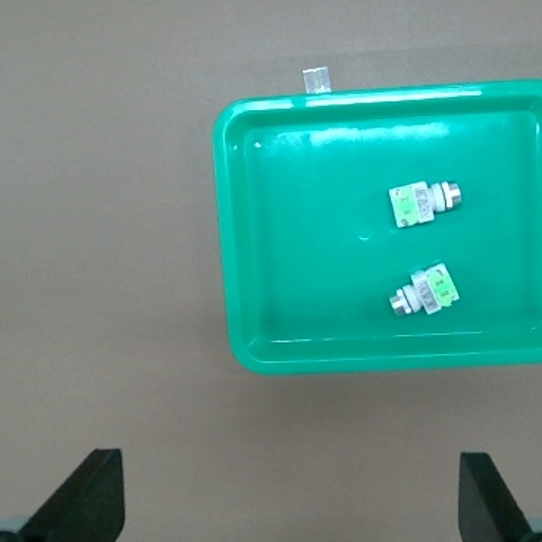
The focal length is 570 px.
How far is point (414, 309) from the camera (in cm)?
53.9
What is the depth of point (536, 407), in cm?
57.6
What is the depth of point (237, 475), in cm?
59.8
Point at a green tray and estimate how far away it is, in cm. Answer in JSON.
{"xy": [316, 253], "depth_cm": 56.6}
